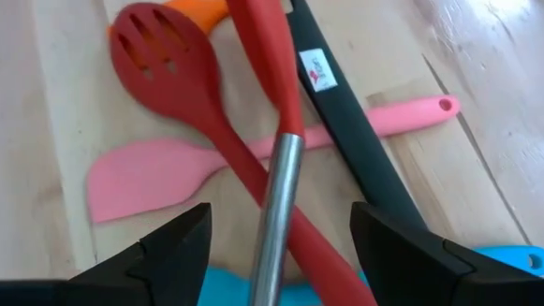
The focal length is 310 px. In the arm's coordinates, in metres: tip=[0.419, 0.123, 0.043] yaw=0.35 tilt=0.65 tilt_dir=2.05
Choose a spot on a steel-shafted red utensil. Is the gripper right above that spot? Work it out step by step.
Steel-shafted red utensil: pixel (275, 187)
Going straight down, the gripper lands at: (289, 222)
Gap right in the image: about -0.006 m
Gap up in the image: about 0.014 m
Image right, in the arm's axes = (cos(yaw), sin(yaw)) = (cos(0.35), sin(0.35)) = (0.939, 0.343)
Image up, in the arm's axes = (-sin(yaw), cos(yaw)) = (-0.343, 0.939)
Move = gap right * image right + gap up * image up = -0.006 * (0.939, 0.343) + 0.014 * (-0.343, 0.939) = (-0.010, 0.011) m
Target = tip + move = (0.419, 0.123) + (-0.010, 0.011) = (0.409, 0.134) m
Distance to move = sqrt((-0.010)^2 + 0.011^2) = 0.015 m
Lined up (within 0.02 m)? 0.015 < 0.02, so yes
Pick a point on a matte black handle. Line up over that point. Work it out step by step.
Matte black handle: pixel (355, 140)
Going straight down, the gripper lands at: (289, 222)
Gap right in the image: about 0.034 m
Gap up in the image: about 0.043 m
Image right, in the arm's axes = (cos(yaw), sin(yaw)) = (cos(0.35), sin(0.35)) = (0.939, 0.343)
Image up, in the arm's axes = (-sin(yaw), cos(yaw)) = (-0.343, 0.939)
Move = gap right * image right + gap up * image up = 0.034 * (0.939, 0.343) + 0.043 * (-0.343, 0.939) = (0.017, 0.052) m
Target = tip + move = (0.419, 0.123) + (0.017, 0.052) = (0.436, 0.175) m
Distance to move = sqrt(0.017^2 + 0.052^2) = 0.055 m
Lined up before moving (within 0.02 m)? 0.055 >= 0.02, so no
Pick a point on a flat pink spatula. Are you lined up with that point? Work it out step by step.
Flat pink spatula: pixel (149, 178)
Going straight down, the gripper lands at: (289, 222)
Gap right in the image: about -0.075 m
Gap up in the image: about 0.026 m
Image right, in the arm's axes = (cos(yaw), sin(yaw)) = (cos(0.35), sin(0.35)) = (0.939, 0.343)
Image up, in the arm's axes = (-sin(yaw), cos(yaw)) = (-0.343, 0.939)
Move = gap right * image right + gap up * image up = -0.075 * (0.939, 0.343) + 0.026 * (-0.343, 0.939) = (-0.079, -0.001) m
Target = tip + move = (0.419, 0.123) + (-0.079, -0.001) = (0.340, 0.122) m
Distance to move = sqrt((-0.079)^2 + (-0.001)^2) = 0.079 m
Lined up (within 0.02 m)? 0.079 >= 0.02, so no
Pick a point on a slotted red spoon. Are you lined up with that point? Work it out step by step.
Slotted red spoon: pixel (172, 69)
Going straight down, the gripper lands at: (289, 222)
Gap right in the image: about -0.062 m
Gap up in the image: about 0.086 m
Image right, in the arm's axes = (cos(yaw), sin(yaw)) = (cos(0.35), sin(0.35)) = (0.939, 0.343)
Image up, in the arm's axes = (-sin(yaw), cos(yaw)) = (-0.343, 0.939)
Move = gap right * image right + gap up * image up = -0.062 * (0.939, 0.343) + 0.086 * (-0.343, 0.939) = (-0.088, 0.059) m
Target = tip + move = (0.419, 0.123) + (-0.088, 0.059) = (0.331, 0.182) m
Distance to move = sqrt((-0.088)^2 + 0.059^2) = 0.106 m
Lined up (within 0.02 m)? 0.106 >= 0.02, so no
